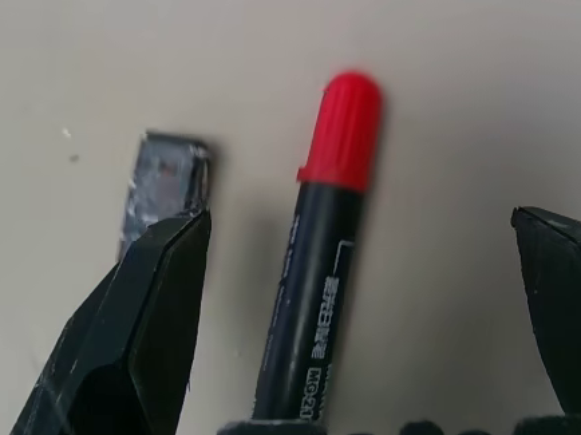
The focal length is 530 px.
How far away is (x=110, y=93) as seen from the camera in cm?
15.8

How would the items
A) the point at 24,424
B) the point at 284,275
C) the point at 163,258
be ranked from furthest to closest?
the point at 284,275 → the point at 163,258 → the point at 24,424

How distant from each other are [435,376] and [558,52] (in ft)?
0.333

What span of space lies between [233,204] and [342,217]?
3.3cm

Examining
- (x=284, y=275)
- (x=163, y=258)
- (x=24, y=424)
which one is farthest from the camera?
(x=284, y=275)

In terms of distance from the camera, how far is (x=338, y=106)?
0.145m

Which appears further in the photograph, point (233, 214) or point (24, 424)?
point (233, 214)

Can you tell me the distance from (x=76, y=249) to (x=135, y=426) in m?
0.080

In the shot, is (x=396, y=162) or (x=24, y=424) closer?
(x=24, y=424)

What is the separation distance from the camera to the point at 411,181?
15.1 cm

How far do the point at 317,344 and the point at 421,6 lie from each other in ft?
0.337

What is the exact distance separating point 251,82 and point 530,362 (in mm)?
113

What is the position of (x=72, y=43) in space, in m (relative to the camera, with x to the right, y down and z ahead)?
(-0.065, -0.052, 0.159)

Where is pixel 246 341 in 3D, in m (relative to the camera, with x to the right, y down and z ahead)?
(-0.012, 0.035, 0.150)

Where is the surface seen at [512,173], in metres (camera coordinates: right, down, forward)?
(0.064, -0.013, 0.149)

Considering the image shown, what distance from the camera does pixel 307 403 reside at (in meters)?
0.137

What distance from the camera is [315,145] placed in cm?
14.6

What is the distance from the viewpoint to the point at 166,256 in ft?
0.331

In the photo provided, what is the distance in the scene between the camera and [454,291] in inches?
5.84

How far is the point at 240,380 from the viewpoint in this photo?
150 mm

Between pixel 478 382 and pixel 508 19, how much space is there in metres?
0.106

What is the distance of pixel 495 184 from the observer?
0.150 meters

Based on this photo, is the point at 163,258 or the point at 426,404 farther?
the point at 426,404
